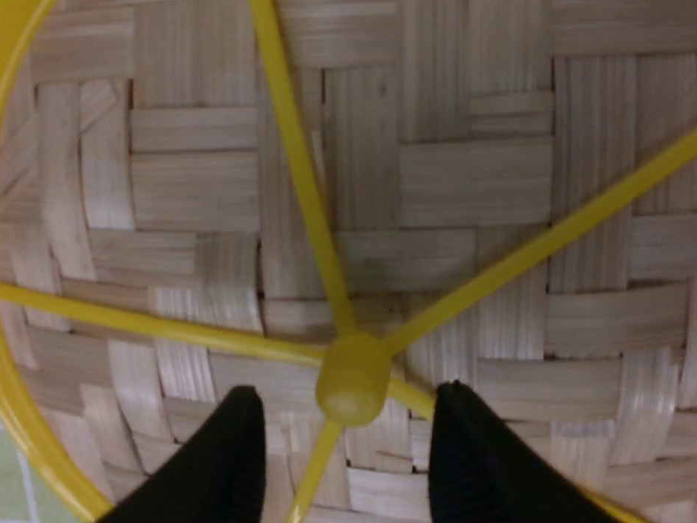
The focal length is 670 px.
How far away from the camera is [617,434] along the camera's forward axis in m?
0.133

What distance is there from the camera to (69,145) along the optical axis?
0.467 ft

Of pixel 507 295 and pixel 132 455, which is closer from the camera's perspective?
pixel 507 295

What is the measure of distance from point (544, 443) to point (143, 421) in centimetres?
8.7

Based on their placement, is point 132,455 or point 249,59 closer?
point 249,59

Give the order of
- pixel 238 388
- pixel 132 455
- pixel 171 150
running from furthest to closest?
1. pixel 132 455
2. pixel 171 150
3. pixel 238 388

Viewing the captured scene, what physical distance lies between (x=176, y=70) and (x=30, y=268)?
59mm

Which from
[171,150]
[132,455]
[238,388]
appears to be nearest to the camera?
[238,388]

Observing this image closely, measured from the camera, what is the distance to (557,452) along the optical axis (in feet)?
0.444

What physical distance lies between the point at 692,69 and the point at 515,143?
3.1cm

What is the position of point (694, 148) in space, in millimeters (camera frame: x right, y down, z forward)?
(59, -19, 117)

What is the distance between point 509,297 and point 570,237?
1.6cm

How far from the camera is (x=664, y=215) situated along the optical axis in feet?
0.397

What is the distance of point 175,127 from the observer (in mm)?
133

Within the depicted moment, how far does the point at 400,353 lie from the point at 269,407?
3.1 cm

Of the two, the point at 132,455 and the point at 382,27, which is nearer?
the point at 382,27

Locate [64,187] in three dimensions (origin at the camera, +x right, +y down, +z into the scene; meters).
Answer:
(-0.062, -0.016, 0.146)

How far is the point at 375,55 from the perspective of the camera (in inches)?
4.69

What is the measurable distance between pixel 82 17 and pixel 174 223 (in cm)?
4.4

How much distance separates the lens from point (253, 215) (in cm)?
13.2

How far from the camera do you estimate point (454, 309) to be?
0.424ft

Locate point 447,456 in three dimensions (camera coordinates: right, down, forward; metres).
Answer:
(0.015, 0.030, 0.104)

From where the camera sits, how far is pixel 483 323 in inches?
5.13
